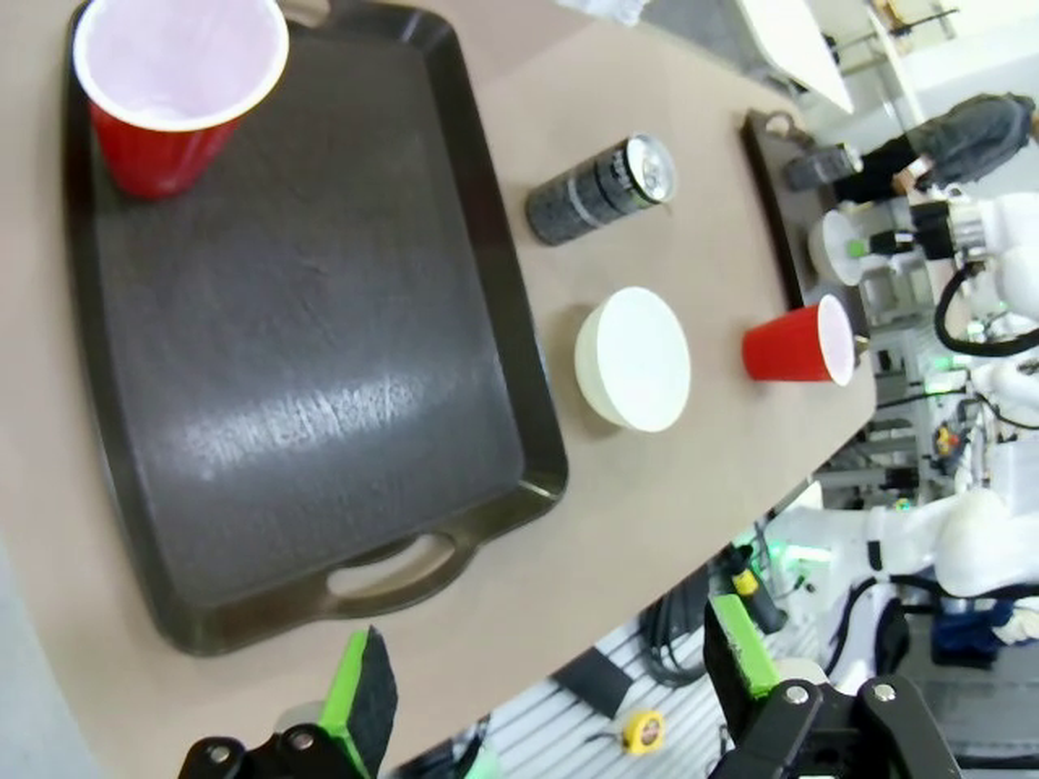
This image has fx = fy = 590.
Ignore everything else; how wide is the can, in centimeters? Reply in plain English.
The physical width of the can comes out to 5 centimetres.
